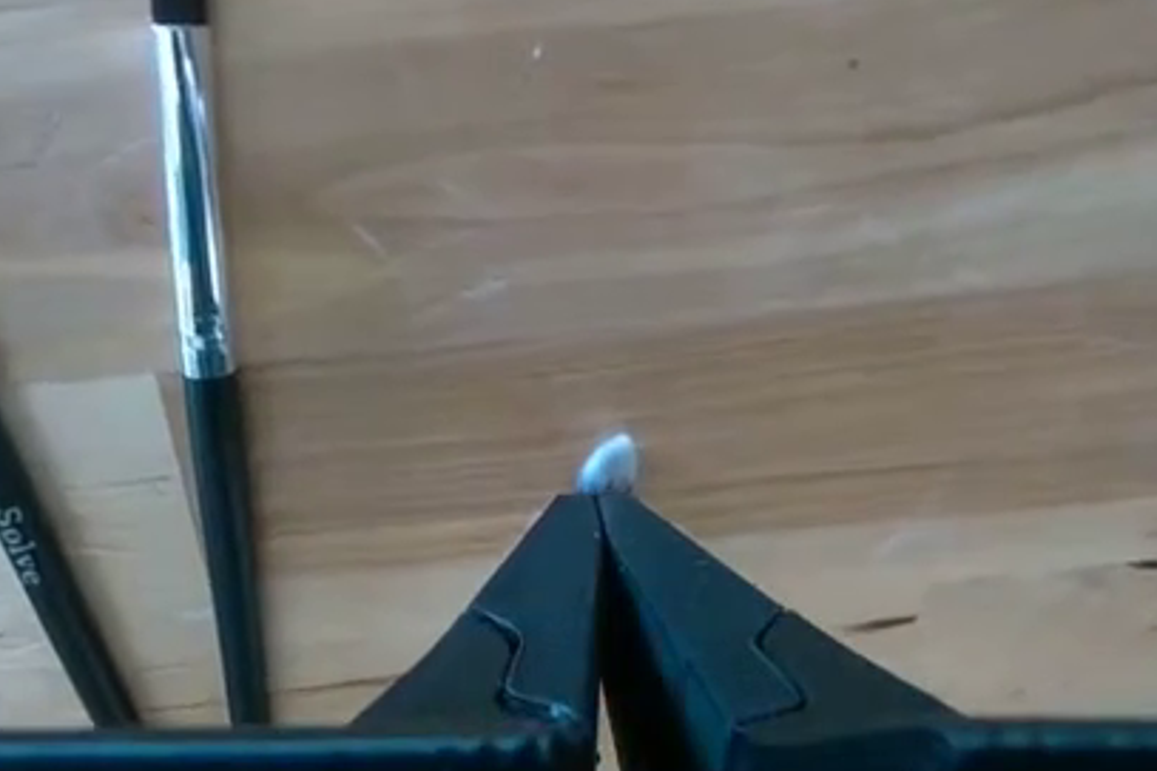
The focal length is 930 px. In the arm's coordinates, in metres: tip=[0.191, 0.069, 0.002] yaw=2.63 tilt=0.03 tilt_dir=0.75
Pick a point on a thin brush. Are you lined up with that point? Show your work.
Thin brush: at (609, 462)
Where the gripper would land: (599, 467)
Offset right in the picture ~ 0.002 m
Offset up in the picture ~ 0.001 m
Picture right, in the arm's axes = (cos(yaw), sin(yaw)) = (cos(2.63), sin(2.63)) = (-0.872, 0.490)
Picture up, in the arm's axes = (-sin(yaw), cos(yaw)) = (-0.490, -0.872)
Move = offset right * picture right + offset up * picture up = 0.002 * (-0.872, 0.490) + 0.001 * (-0.490, -0.872) = (-0.002, 0.000) m
Target = tip + move = (0.191, 0.069) + (-0.002, 0.000) = (0.189, 0.069) m
Length of the move = sqrt((-0.002)**2 + 0.000**2) = 0.002 m
Lined up (within 0.02 m)? 0.002 < 0.02, so yes
